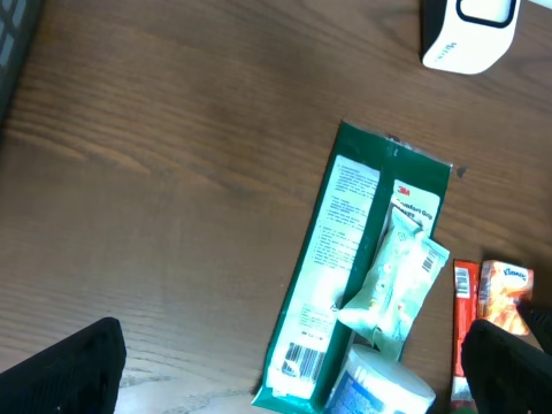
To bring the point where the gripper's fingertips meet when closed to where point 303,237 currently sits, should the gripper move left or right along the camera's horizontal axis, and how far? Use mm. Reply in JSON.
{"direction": "right", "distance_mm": 26}

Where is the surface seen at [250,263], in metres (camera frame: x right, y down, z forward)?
(-0.025, 0.057, 0.375)

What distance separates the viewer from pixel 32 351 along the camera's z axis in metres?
0.329

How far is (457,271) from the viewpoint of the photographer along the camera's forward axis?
1.360 ft

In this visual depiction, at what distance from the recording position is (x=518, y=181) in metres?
0.450

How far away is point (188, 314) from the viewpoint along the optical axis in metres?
0.357

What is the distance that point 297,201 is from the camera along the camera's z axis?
0.393 meters

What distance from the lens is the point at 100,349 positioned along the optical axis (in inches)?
3.48

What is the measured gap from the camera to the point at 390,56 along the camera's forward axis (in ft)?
1.445

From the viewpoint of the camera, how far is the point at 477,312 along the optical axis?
0.409m

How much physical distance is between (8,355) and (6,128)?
0.202 m

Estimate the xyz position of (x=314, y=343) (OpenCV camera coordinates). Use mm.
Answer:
(38, 132, 361)

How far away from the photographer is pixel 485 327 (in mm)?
85

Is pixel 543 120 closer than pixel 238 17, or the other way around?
pixel 238 17

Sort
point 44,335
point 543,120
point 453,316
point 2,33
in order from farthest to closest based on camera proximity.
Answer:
point 543,120, point 453,316, point 44,335, point 2,33

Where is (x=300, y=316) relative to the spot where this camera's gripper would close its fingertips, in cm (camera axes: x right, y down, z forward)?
(2.2, 7.4, 27.0)

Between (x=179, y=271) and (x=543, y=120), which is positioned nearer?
(x=179, y=271)

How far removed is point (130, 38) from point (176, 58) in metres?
0.049

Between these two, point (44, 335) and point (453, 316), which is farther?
point (453, 316)

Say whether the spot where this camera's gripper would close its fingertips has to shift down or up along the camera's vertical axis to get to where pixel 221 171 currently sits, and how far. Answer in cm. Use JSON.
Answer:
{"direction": "up", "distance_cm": 7.0}

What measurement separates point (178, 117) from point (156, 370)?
0.244 m

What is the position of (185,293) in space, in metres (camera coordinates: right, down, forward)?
(-0.086, 0.083, 0.359)

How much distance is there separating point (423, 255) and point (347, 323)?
0.348 feet

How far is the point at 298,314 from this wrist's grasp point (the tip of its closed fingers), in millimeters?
280

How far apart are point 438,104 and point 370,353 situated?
300 millimetres

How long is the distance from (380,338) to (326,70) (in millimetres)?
293

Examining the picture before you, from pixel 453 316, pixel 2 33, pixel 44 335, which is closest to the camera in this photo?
pixel 2 33
